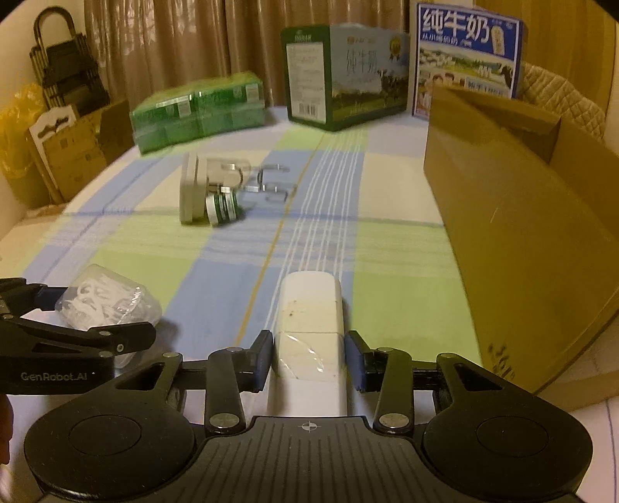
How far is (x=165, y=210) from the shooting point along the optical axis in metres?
0.327

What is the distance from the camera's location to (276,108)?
627 mm

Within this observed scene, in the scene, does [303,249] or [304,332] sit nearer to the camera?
[304,332]

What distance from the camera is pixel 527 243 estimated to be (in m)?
0.117

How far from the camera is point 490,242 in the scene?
0.539 feet

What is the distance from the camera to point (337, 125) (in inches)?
18.63

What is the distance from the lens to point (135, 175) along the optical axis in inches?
16.54

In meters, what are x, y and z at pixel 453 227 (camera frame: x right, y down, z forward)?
(0.135, -0.038, 0.246)

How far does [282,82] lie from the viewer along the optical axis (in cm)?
125.9

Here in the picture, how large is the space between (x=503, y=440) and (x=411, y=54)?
711 millimetres

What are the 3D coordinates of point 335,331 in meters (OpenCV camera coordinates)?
(0.014, 0.032, 0.143)

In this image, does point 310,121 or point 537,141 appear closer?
point 537,141

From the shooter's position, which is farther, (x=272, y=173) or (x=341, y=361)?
(x=272, y=173)

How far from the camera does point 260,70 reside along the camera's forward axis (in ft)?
3.970

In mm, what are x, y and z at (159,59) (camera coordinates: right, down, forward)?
(-838, -1173, 1152)

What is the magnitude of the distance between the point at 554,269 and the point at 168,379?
0.151 meters

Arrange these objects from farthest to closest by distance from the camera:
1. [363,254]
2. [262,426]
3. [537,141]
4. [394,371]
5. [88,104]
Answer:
1. [88,104]
2. [537,141]
3. [363,254]
4. [394,371]
5. [262,426]

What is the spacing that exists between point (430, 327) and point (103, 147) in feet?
4.068

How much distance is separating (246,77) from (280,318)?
0.579 metres

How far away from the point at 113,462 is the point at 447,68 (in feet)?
2.190

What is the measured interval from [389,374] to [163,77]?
1820mm

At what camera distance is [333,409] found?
0.116 m

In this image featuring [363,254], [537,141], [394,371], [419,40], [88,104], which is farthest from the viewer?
[88,104]
